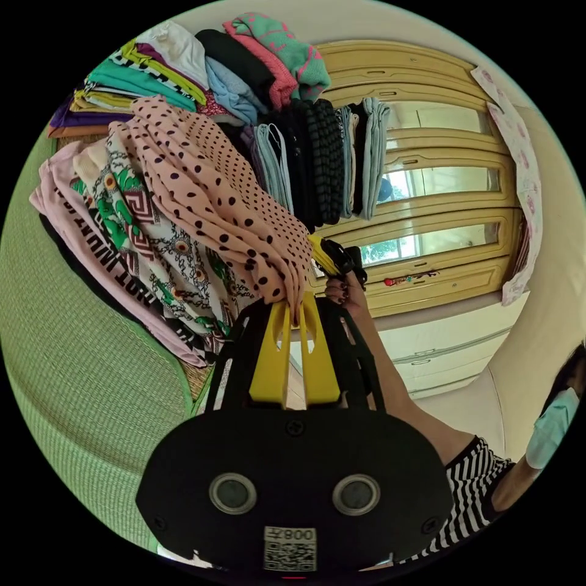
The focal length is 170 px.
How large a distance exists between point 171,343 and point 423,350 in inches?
72.46

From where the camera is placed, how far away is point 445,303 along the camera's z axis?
1.007 metres

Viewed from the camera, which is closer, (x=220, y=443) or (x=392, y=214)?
(x=220, y=443)

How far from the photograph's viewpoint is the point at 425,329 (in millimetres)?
1167

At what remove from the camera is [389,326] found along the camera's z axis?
3.924 ft

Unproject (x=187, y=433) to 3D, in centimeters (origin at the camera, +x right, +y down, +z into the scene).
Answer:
(-3.8, 4.7, 4.2)

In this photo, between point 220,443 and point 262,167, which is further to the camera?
point 262,167

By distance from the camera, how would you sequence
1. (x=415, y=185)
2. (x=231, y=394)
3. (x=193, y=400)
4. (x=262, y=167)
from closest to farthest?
1. (x=231, y=394)
2. (x=193, y=400)
3. (x=262, y=167)
4. (x=415, y=185)

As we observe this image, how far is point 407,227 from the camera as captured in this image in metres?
0.748

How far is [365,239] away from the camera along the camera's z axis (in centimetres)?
83.7

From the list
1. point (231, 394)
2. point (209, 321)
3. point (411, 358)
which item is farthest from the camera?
point (411, 358)

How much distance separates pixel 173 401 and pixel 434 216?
3.927 ft

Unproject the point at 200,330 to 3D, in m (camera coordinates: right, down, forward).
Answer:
(-0.111, 0.036, 0.181)

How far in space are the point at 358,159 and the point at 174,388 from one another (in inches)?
24.96

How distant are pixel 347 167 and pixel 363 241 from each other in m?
0.539

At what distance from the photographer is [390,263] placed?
90.2cm

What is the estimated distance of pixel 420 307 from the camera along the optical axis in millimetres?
1051

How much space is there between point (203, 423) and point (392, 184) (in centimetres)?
96.3

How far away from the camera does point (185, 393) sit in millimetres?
217

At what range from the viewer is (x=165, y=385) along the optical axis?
0.635 feet

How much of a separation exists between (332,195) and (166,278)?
0.427 metres

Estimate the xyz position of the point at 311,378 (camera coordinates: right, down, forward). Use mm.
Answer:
(7, 34, 69)

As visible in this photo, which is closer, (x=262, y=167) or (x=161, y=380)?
(x=161, y=380)
